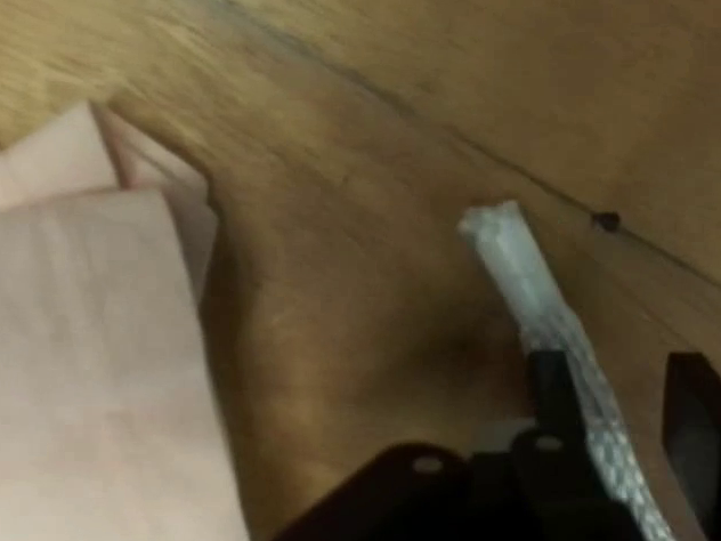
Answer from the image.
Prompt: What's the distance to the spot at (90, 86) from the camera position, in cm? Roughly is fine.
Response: 17 cm

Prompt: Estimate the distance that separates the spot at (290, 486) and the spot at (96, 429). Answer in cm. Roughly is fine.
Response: 5 cm

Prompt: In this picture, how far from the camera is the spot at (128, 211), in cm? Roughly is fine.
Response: 15 cm

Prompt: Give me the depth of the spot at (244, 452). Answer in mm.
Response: 186 mm

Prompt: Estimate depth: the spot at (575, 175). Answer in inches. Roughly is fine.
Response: 7 in

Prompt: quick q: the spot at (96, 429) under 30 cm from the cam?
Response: yes

